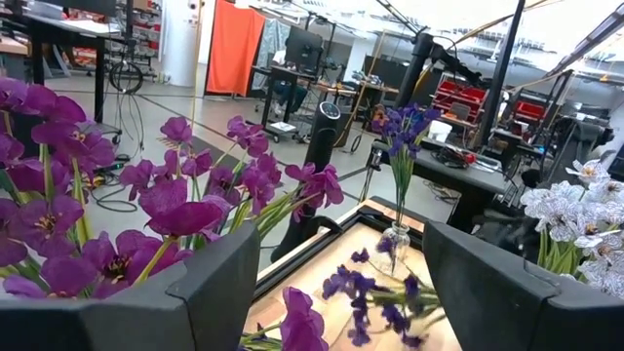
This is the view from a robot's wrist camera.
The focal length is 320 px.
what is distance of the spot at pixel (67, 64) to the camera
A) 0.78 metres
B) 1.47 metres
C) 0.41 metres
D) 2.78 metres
D
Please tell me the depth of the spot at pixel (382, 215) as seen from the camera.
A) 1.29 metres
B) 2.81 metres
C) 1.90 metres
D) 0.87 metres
D
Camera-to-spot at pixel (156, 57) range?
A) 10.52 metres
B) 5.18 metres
B
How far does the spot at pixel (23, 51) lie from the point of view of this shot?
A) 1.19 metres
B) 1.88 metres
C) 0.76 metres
B
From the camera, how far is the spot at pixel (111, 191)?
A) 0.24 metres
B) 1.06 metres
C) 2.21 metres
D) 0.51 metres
C
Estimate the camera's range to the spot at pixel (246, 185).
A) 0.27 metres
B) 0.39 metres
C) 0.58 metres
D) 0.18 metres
A
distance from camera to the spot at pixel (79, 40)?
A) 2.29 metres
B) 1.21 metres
A
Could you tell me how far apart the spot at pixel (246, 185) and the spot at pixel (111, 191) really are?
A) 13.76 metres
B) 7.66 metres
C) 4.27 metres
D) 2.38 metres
D
